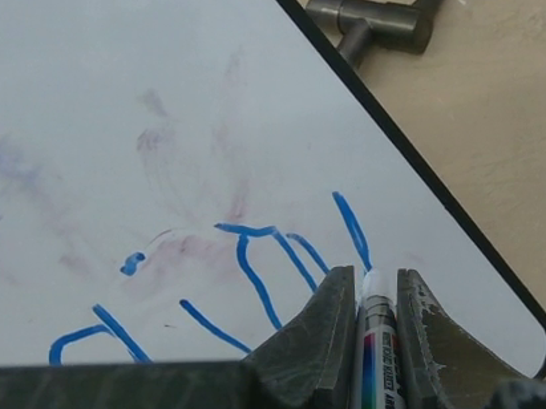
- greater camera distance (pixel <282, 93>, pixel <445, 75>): pixel <445, 75>
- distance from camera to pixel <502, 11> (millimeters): 350
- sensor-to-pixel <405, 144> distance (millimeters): 217
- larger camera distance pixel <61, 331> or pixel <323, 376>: pixel <61, 331>
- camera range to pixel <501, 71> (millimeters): 338
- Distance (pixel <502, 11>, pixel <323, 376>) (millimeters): 339
